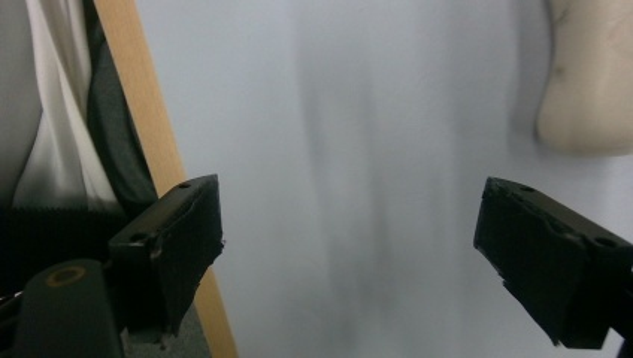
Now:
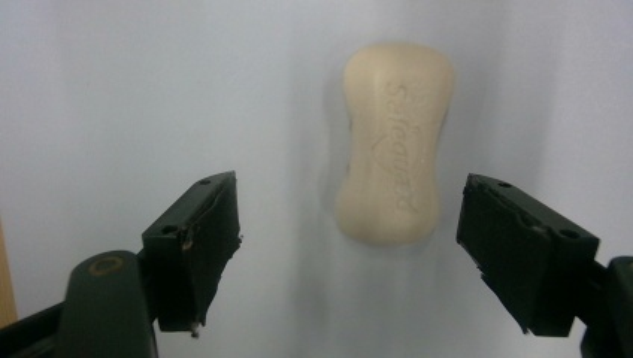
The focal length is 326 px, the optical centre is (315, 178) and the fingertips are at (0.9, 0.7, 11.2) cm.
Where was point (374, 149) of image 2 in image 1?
[608, 36]
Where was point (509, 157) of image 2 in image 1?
out of view
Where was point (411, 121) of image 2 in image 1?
out of view
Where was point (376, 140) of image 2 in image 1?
[615, 23]
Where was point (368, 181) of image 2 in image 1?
[598, 78]
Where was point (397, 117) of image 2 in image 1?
out of view
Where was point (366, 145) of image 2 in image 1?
[593, 36]
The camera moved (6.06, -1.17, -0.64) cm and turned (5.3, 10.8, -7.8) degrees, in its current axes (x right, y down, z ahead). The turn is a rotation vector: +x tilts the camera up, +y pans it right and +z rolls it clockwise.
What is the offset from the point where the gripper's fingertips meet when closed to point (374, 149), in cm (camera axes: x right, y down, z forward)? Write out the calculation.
In image 1: (608, 36)
Lens distortion: small
With the camera's turn undone = (608, 36) rotated by (-5.3, -10.8, 7.8) degrees = (518, 117)
Disparity in x = 518 - 374 = 144 px
Pixels from centre = 518 - 315 = 203 px
Depth = (focal length × move right - pixels from centre × move ahead) / disparity = (326 × 6.06 - 203 × (-0.64)) / 144 = (1975.56 - (-129.92)) / 144 = 2105.48 / 144 = 14.6 cm
Right of the camera = (x - centre x) × depth / focal length = (374 - 315) × 14.6 / 326 = 2.6 cm
Down from the camera = (y - centre y) × depth / focal length = (149 - 178) × 14.6 / 326 = -1.3 cm
Offset = (right, down, depth) - fingertips = (2.6, -1.3, 14.6) - (0.9, 0.7, 11.2) = (1.7, -2.0, 3.4) cm
Would closing now pinch that exact spot? no
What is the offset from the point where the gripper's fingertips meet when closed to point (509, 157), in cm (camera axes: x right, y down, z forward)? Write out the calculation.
In image 1: out of view, so can't triangulate
Depth by eye ≈ 17.6 cm
Right of the camera = (x - centre x) × depth / focal length = (509 - 315) × 17.6 / 326 = 10.5 cm
Down from the camera = (y - centre y) × depth / focal length = (157 - 178) × 17.6 / 326 = -1.1 cm
Offset = (right, down, depth) - fingertips = (10.5, -1.1, 17.6) - (0.9, 0.7, 11.2) = (9.6, -1.8, 6.4) cm
Would closing now pinch that exact spot? no
